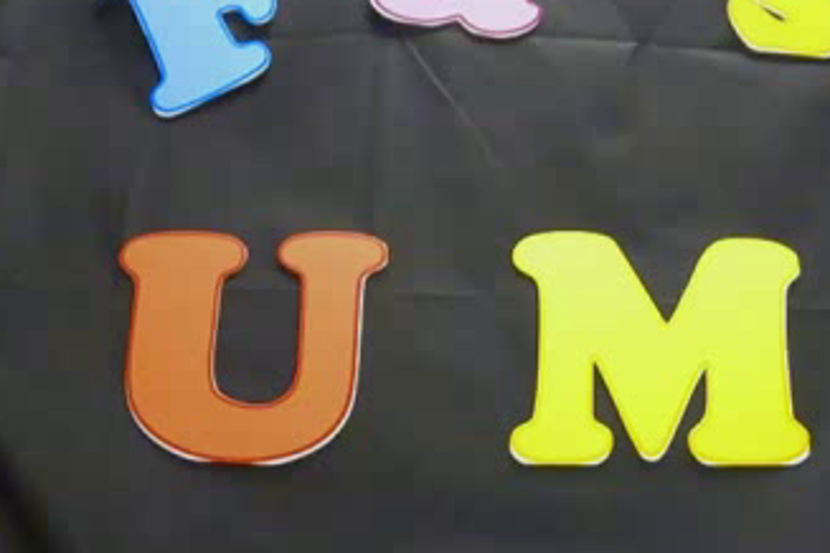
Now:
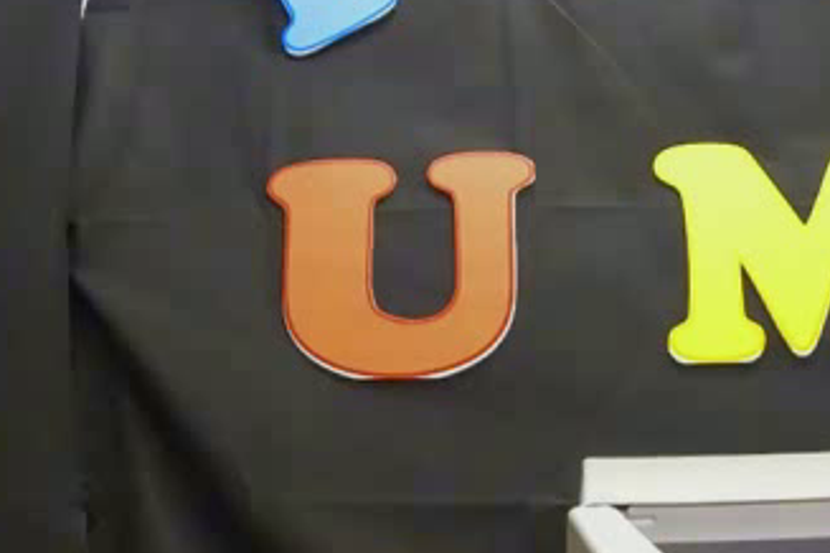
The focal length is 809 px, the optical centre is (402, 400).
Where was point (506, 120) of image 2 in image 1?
[365, 198]
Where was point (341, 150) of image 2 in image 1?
[196, 222]
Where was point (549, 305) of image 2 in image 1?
[390, 396]
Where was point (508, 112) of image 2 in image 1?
[369, 190]
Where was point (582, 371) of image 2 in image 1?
[421, 465]
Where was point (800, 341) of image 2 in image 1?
[650, 445]
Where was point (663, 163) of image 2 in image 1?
[523, 251]
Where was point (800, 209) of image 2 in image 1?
[664, 305]
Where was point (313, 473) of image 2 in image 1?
[147, 551]
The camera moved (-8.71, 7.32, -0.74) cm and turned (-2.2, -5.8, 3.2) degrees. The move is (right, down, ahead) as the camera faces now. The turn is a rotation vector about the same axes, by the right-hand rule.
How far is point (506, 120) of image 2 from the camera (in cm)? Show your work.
Match in image 1: (365, 198)
Lens distortion: too large to triangulate
Depth by eye ≈ 85.3 cm
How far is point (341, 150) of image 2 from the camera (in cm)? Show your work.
Match in image 1: (196, 222)
Lens distortion: too large to triangulate
Depth by eye ≈ 88.0 cm
